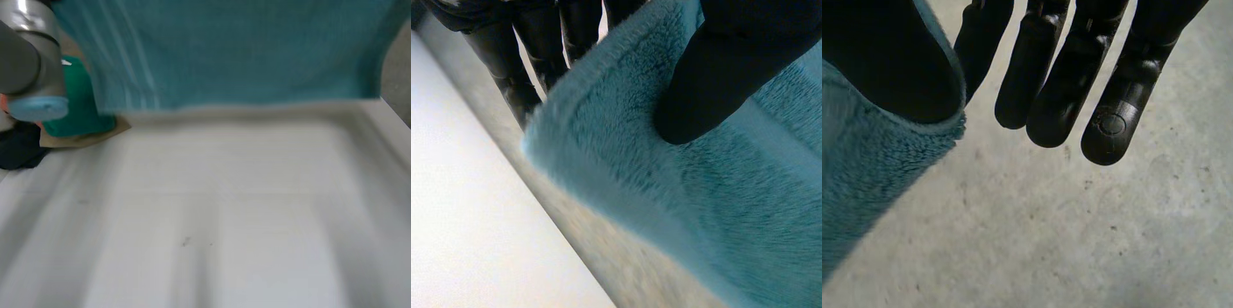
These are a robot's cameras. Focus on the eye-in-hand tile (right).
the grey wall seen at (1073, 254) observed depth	62 centimeters
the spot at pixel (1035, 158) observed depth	61 centimeters
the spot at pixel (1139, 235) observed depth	70 centimeters
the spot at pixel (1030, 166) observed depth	60 centimeters
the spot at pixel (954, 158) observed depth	54 centimeters
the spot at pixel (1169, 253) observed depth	73 centimeters
